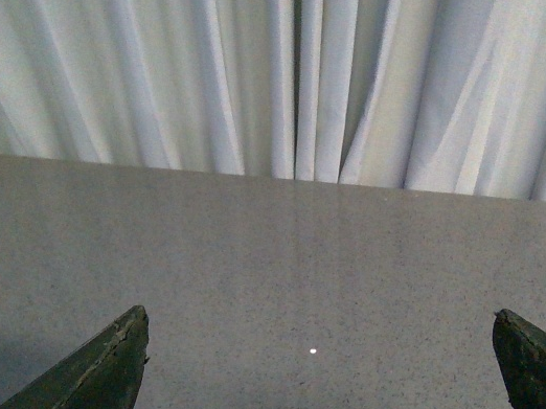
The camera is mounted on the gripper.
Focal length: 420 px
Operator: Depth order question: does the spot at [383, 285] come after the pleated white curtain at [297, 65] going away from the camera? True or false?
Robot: false
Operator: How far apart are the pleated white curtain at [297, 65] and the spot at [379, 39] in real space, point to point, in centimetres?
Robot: ~12.0 centimetres
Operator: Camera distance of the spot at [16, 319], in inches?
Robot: ~17.1 inches
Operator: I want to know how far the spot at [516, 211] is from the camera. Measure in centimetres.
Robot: ~58.3 centimetres
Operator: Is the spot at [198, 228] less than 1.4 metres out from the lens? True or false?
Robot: true
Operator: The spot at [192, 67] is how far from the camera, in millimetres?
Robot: ~666 millimetres
